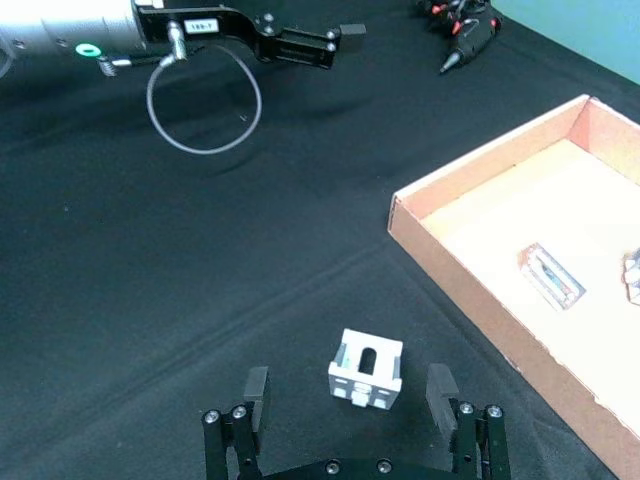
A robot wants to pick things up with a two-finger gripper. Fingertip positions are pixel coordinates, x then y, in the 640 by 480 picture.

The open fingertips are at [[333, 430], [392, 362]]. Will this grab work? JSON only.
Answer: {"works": false, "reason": "blocked"}

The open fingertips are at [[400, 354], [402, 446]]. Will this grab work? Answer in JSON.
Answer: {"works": false, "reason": "blocked"}

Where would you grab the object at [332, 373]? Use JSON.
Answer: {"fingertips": [[354, 423], [365, 370]]}

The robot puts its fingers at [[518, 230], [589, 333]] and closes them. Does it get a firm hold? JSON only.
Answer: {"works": true}

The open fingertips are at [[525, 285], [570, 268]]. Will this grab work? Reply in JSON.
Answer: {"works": true}

